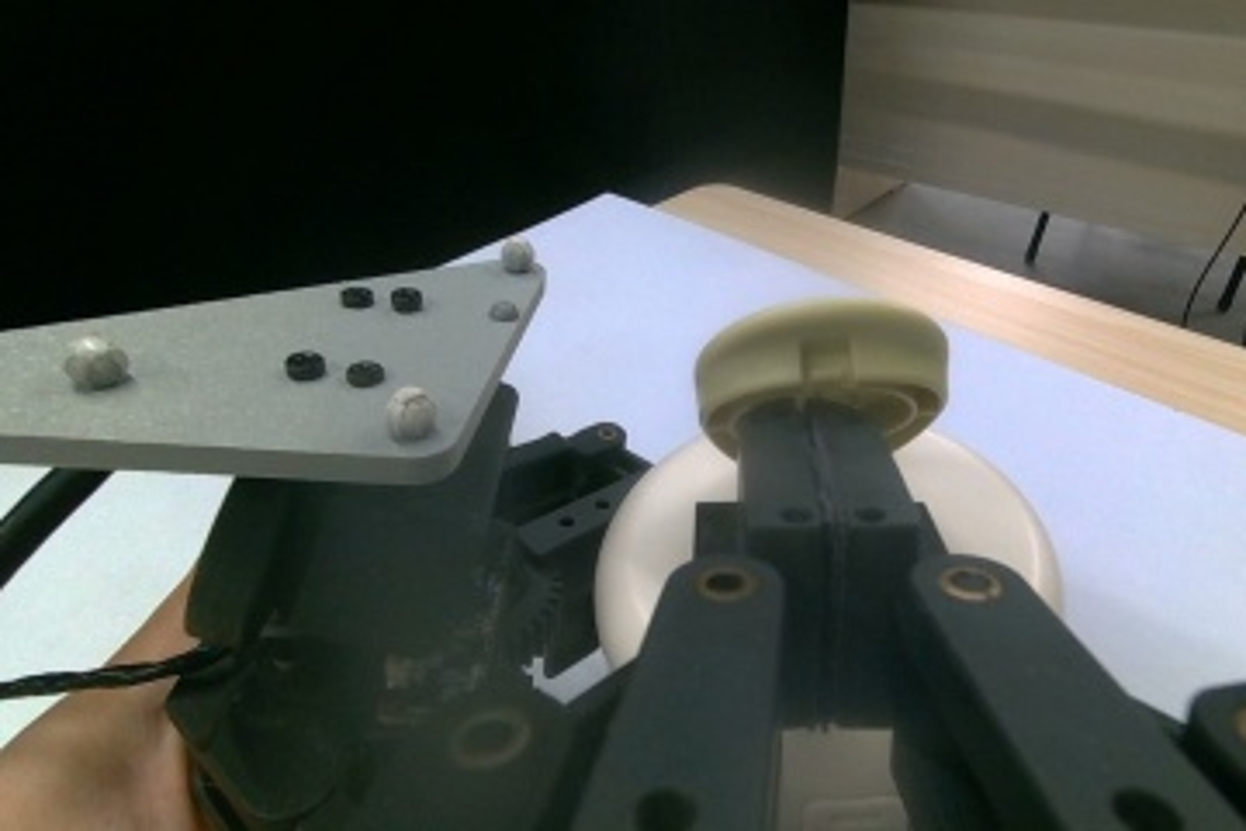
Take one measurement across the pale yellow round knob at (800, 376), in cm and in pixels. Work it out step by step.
True span ≈ 3.4 cm
Edge pixels: (696, 381), (945, 370)
Apparent span = √((945 - 696)² + (381 - 370)²) = 249 px
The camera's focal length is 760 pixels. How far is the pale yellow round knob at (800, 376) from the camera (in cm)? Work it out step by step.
Distance from the camera = focal length · true span / apparent span = 760 · 3.4 / 249 = 10.4 cm
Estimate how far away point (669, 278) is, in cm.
44.0
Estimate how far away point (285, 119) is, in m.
0.659
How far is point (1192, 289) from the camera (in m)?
1.509
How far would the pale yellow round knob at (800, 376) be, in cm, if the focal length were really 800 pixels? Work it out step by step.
Distance from the camera = focal length · true span / apparent span = 800 · 3.4 / 249 = 10.9 cm
